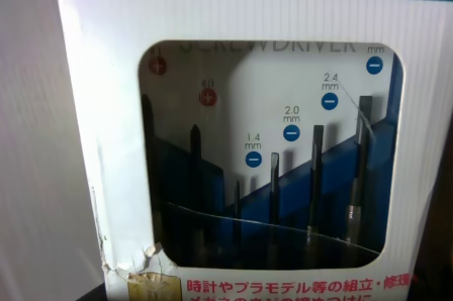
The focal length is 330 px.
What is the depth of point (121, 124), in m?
0.06
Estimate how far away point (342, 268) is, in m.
0.07
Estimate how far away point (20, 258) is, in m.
0.20
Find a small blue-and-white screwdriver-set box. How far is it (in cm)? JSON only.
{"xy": [264, 105], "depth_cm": 7.4}
